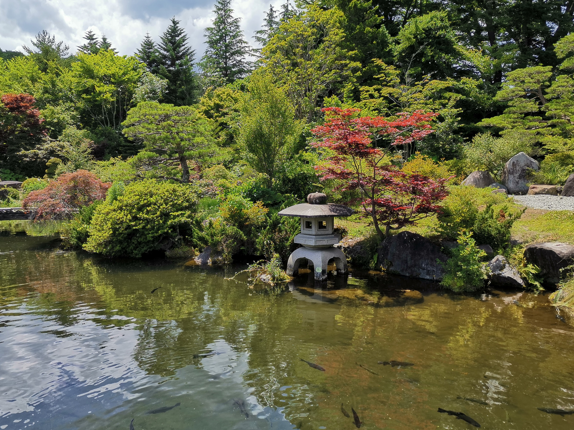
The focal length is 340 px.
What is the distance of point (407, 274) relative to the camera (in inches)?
363

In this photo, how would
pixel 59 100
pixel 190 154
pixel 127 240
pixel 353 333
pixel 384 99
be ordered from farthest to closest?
pixel 59 100
pixel 384 99
pixel 190 154
pixel 127 240
pixel 353 333

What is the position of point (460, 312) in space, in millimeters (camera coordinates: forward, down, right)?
(6863, 1915, 3398)

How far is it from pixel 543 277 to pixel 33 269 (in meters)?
13.7

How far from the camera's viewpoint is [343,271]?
9.50 metres

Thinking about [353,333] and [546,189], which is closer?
[353,333]

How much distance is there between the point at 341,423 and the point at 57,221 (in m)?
15.3

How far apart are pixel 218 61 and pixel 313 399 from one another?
1289 inches

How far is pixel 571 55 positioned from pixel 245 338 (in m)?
19.9

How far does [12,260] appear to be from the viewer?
11491 millimetres

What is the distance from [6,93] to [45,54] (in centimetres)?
1048

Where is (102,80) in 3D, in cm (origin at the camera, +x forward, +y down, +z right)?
(2896, -1158, -1590)

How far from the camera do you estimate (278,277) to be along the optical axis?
8.98 m

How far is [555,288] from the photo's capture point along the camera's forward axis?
7.81m

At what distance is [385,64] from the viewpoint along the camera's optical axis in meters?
19.9

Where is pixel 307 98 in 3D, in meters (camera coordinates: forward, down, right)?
(17.92, -6.13, 1.09)

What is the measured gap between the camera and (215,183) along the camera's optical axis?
44.8 feet

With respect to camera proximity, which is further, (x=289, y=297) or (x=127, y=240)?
(x=127, y=240)

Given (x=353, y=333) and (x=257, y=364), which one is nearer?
(x=257, y=364)

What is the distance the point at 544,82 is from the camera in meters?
15.9

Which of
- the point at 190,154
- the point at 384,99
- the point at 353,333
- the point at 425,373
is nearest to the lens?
the point at 425,373

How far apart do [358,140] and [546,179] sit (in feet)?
34.0

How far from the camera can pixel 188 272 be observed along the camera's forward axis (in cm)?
1007
